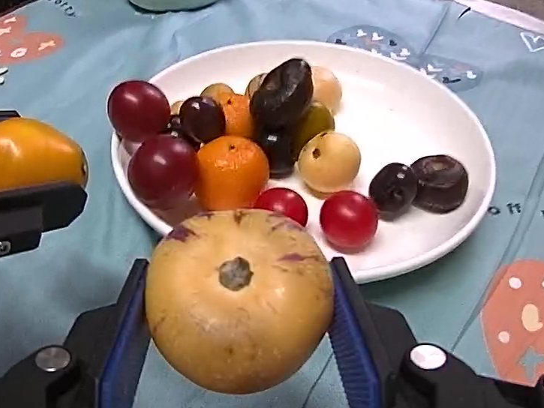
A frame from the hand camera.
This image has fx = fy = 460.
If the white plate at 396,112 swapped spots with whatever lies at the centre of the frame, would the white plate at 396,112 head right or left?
left
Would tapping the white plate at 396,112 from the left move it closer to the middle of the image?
no
